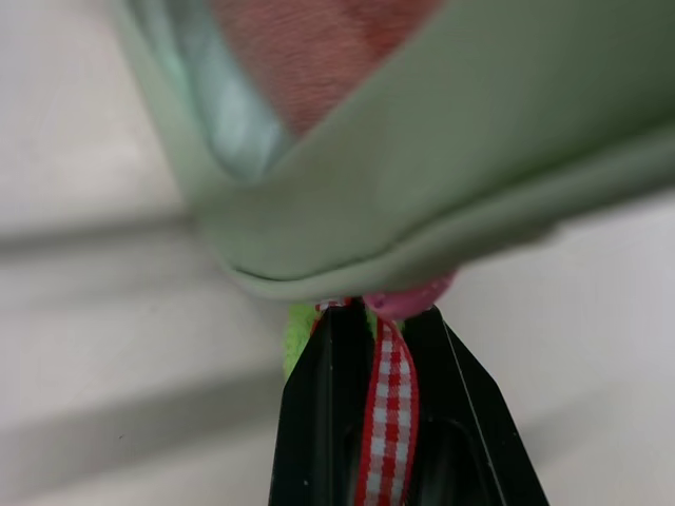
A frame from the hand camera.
Not the pixel distance, the real one: how far is the point at <481, 208> from the point at <449, 373>?
26 mm
Let me know the depth of the point at <468, 402>.
61 mm
how far away is the point at <449, 373> from the camera in this shot
65 mm
Which is at less depth: the point at <89, 317> or the point at <481, 208>?
The point at <481, 208>
Distance from the point at <84, 417> to the point at <556, 215>?
105 mm
Camera-to-point at <84, 417> range?
95 mm
Please determine how far apart the point at <89, 317> and the point at <173, 341> are.
20 mm
In this picture, how far from the camera is the point at <173, 341>?
101 mm
